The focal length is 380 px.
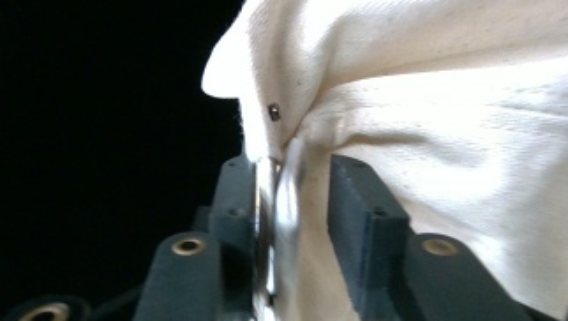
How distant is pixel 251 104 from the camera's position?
10.5 centimetres

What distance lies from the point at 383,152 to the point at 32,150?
3.131 feet

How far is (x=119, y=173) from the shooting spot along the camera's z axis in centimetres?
99.0

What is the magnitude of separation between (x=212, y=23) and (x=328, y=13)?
1.004 meters

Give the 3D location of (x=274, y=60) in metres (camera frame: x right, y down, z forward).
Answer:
(-0.003, -0.030, 0.114)

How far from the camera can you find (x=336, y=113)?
0.129 meters

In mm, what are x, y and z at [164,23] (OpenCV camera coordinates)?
(-308, -353, 970)

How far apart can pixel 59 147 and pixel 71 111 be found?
91 mm

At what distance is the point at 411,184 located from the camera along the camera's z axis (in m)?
0.133

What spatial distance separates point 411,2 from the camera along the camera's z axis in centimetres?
10.9

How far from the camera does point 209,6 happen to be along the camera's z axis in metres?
1.022

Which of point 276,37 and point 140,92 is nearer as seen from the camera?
point 276,37

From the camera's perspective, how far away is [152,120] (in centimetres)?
100.9

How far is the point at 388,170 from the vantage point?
0.134 meters

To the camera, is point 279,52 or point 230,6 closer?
point 279,52

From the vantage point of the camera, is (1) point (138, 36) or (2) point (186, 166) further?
(2) point (186, 166)

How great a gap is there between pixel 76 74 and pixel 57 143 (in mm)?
172

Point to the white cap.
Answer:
(459, 127)
